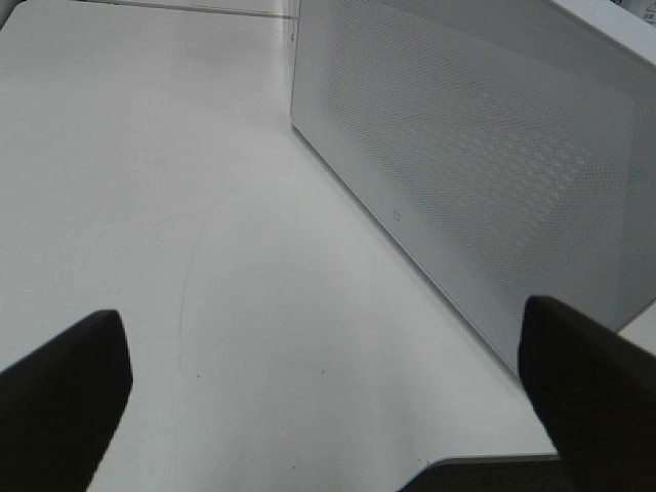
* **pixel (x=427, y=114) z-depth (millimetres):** 353
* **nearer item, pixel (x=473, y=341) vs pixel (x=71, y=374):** pixel (x=71, y=374)
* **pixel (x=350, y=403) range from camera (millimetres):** 367
